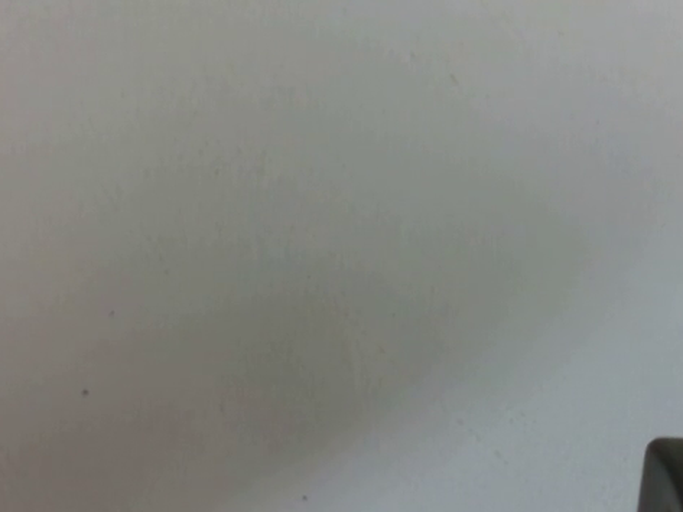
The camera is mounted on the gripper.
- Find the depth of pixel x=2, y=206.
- Approximately 13.4 cm
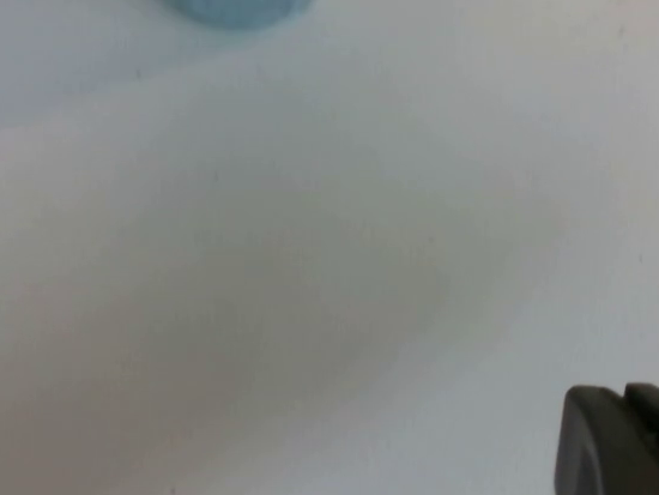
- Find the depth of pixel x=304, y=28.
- Approximately 19.5 cm
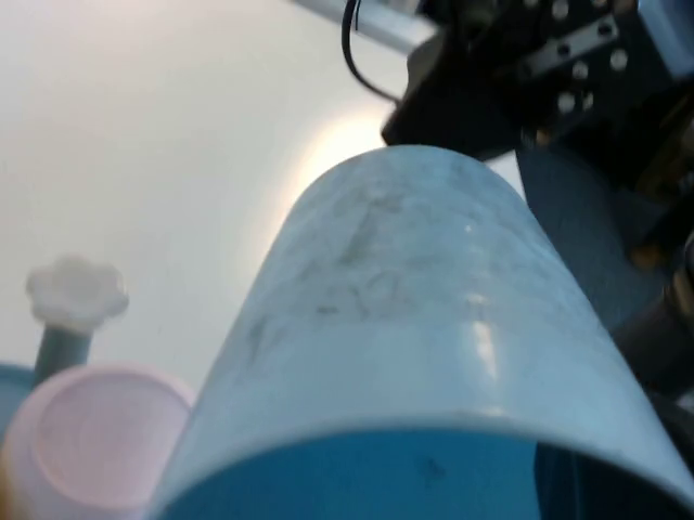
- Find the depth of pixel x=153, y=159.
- Approximately 51.4 cm
